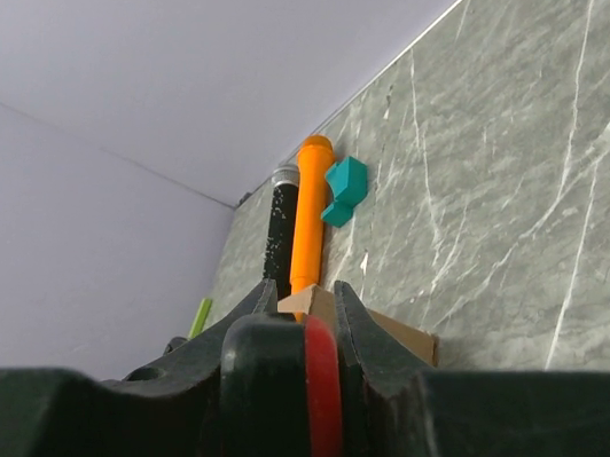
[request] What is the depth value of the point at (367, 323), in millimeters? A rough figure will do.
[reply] ~105 millimeters
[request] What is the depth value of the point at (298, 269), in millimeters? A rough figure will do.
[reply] ~488 millimeters
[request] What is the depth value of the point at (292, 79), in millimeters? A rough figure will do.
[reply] ~678 millimeters
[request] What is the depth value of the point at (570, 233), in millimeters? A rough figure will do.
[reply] ~250 millimeters
